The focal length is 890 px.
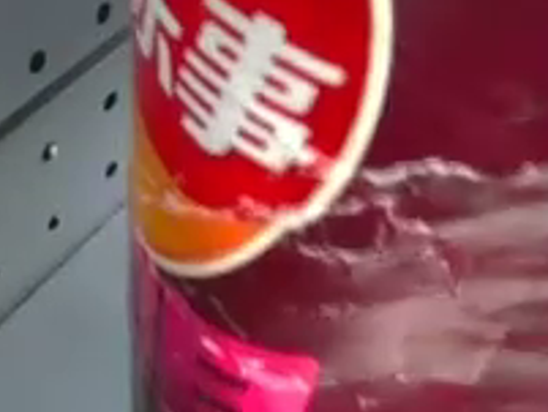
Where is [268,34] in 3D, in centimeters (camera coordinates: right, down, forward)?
(0.0, -1.0, 5.3)

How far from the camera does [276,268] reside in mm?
64

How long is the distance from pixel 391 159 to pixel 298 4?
1.1 cm

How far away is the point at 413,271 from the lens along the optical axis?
0.197 ft

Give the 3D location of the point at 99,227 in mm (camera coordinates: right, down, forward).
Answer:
(-49, 6, 250)

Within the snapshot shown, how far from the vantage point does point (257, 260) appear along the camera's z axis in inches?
2.53

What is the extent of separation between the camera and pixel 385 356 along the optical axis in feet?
0.218

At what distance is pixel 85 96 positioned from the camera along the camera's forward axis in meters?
0.219

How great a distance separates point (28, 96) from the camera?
7.80 inches

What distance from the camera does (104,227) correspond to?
0.250 meters

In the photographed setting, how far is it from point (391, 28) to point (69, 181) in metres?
0.186

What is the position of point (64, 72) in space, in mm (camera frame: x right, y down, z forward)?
(-49, -31, 207)

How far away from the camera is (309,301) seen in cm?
6.4

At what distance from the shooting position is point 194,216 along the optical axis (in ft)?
0.217
